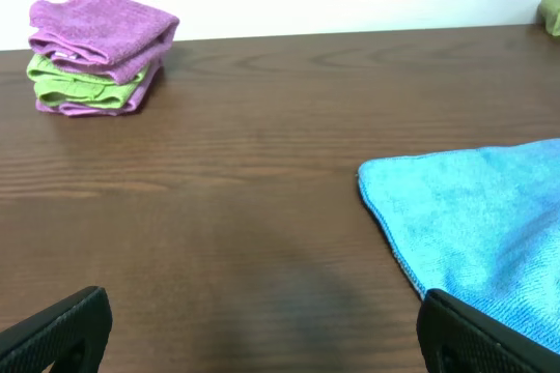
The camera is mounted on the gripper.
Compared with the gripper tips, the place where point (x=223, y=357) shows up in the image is lower.
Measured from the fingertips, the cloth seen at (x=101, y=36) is 39 centimeters away.
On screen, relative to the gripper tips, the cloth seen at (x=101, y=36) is higher.
